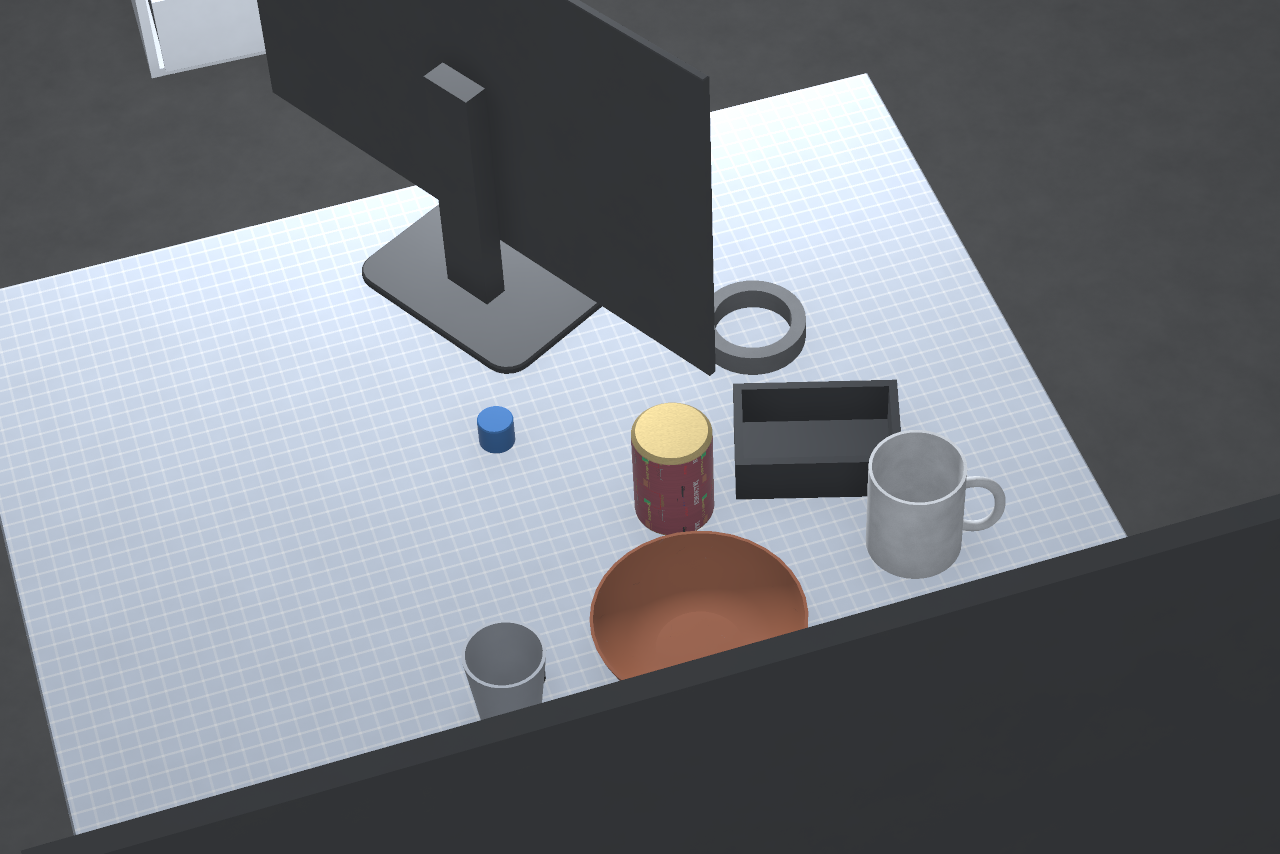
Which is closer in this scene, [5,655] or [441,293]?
[441,293]

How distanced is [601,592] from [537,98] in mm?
450

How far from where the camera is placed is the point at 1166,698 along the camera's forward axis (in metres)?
2.16

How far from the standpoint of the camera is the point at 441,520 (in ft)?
9.03

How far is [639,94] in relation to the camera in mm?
2554

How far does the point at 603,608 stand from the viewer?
2635 millimetres

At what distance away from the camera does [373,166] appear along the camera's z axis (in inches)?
164.98

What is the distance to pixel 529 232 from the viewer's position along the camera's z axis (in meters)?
2.83

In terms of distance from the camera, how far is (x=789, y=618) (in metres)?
2.63

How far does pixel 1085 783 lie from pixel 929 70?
7.264 feet

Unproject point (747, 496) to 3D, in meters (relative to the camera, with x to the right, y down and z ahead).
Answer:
(0.100, 0.065, 2.755)

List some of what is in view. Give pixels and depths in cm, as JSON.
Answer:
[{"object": "tray", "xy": [810, 436], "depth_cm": 280.2}, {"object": "mug", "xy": [921, 503], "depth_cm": 261.1}]

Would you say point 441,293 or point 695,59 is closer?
point 441,293

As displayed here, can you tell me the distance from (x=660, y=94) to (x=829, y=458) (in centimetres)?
39.9

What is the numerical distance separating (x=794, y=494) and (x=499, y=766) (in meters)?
0.84

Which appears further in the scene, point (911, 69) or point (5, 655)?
point (911, 69)

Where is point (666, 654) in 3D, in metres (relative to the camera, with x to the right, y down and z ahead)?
(0.024, 0.203, 2.638)

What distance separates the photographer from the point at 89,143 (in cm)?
424.1
